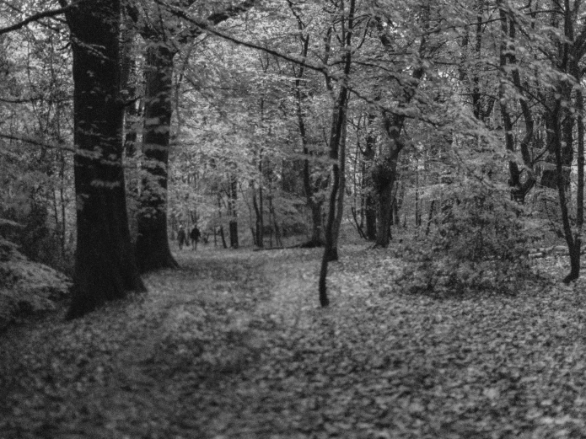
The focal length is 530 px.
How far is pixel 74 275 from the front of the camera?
1106cm

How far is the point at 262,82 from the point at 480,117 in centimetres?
1031

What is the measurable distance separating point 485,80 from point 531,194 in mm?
5084

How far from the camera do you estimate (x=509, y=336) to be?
344 inches

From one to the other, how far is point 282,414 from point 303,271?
11.7m

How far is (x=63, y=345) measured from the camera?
8443mm

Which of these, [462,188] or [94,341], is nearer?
[94,341]

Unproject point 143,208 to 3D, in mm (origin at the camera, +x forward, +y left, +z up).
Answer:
(16159, 4542, 333)

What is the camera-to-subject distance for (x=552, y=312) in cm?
1031

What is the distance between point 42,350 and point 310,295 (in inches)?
271

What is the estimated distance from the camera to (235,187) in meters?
39.1

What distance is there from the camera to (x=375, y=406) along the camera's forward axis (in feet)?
20.4

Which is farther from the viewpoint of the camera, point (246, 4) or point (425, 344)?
point (246, 4)

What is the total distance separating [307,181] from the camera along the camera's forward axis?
2761cm

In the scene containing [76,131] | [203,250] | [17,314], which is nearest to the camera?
[76,131]

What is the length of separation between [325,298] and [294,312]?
2.87ft

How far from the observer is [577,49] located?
14.8 meters

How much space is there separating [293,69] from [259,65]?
3.03 m

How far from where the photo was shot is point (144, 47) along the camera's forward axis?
9.21 metres

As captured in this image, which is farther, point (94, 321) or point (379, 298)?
point (379, 298)

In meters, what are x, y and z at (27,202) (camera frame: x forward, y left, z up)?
(8.65, 4.34, 0.28)

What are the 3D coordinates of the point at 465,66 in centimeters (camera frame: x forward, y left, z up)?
(1777, -573, 506)

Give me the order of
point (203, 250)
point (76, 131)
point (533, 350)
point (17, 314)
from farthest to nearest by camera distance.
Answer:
point (203, 250) → point (17, 314) → point (76, 131) → point (533, 350)
